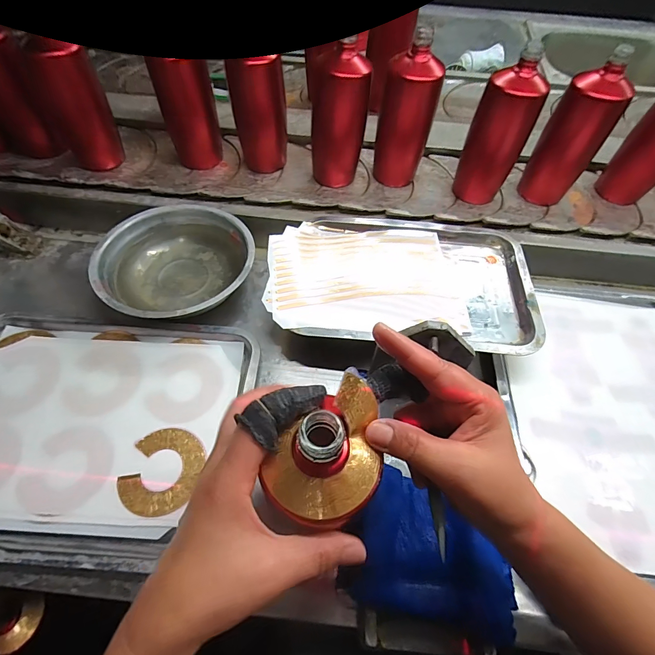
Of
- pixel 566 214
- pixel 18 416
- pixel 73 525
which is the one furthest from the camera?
pixel 566 214

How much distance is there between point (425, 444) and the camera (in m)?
0.209

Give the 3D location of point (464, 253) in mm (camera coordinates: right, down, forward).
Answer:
(191, -103, 500)

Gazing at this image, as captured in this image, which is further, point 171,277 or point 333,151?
point 333,151

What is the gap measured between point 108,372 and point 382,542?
0.353 m

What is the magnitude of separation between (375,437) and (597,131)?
0.579m

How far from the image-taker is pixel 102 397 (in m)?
0.406

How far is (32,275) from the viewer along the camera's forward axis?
0.525 meters

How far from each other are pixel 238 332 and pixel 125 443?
0.170m

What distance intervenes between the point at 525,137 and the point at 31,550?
753 mm

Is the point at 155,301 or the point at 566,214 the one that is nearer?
the point at 155,301

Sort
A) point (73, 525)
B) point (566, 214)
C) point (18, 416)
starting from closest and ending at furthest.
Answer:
point (73, 525), point (18, 416), point (566, 214)

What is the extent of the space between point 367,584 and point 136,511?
224 mm

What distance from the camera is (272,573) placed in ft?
0.633

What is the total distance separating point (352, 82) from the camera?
49.5 cm

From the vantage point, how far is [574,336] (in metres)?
0.465

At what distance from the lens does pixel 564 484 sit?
14.55 inches

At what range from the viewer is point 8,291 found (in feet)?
1.693

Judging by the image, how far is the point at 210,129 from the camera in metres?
0.586

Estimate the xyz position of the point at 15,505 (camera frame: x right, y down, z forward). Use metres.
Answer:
(-0.296, 0.169, 0.340)

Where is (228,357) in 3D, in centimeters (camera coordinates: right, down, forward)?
(-12.1, 3.7, 43.8)

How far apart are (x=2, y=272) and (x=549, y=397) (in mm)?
759

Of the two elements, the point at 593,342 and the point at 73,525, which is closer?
the point at 73,525
